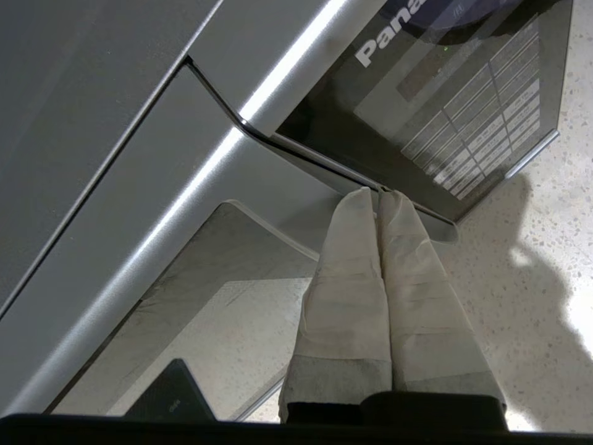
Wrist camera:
Q1. how far is it the surface at (502, 215) to the surface at (573, 334)
A1. 9.9 cm

Q2. how far away is the surface at (573, 334) from the camera in this shot
A2. 26.4 cm

Q3. Need depth of the surface at (546, 265) from the camera.
A3. 27.6 cm

Q4. Say the depth of the surface at (578, 364).
A4. 26.2 cm

Q5. How far is the surface at (546, 262) located from the surface at (546, 265)?
A5. 0.2 cm

Q6. the depth at the surface at (572, 374)?
A6. 26.4 cm

Q7. how far the surface at (578, 364) from the surface at (518, 339)
A7. 4.1 cm

Q8. Tell me how far into the scene the surface at (518, 339) sits, measured from the camera.
A8. 28.4 cm

